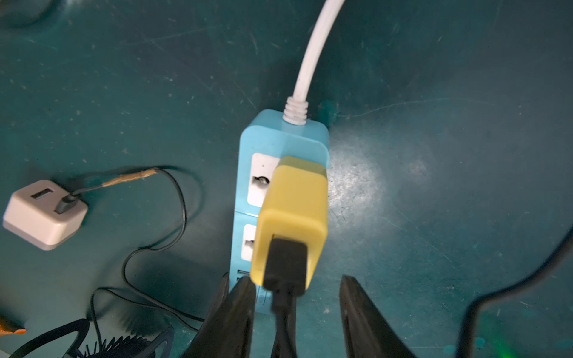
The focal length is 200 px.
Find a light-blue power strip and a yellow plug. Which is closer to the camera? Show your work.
Light-blue power strip: pixel (273, 139), depth: about 10.5 cm
Yellow plug: pixel (293, 217), depth: about 7.8 cm
Depths: 7.8 < 10.5
Closer to the camera: yellow plug
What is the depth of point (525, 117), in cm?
11.7
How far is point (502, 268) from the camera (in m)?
0.168
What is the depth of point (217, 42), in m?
0.118
